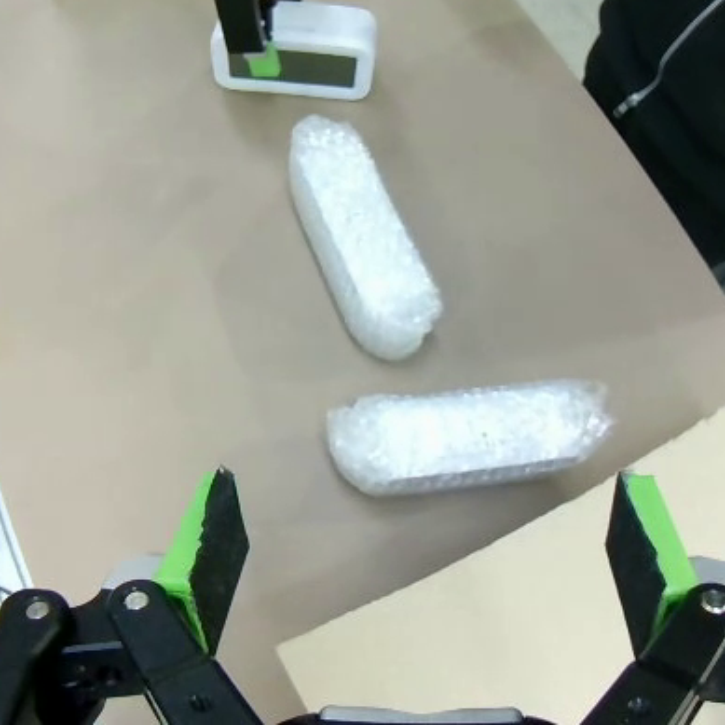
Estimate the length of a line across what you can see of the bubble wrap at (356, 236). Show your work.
Actual span: about 17.9 cm
Edges: (300, 123), (413, 352)
Span in the image = sqrt((413 - 300)^2 + (352 - 123)^2) = 255 px
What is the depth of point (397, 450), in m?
0.383
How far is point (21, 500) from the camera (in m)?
0.416
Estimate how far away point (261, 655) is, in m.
0.397
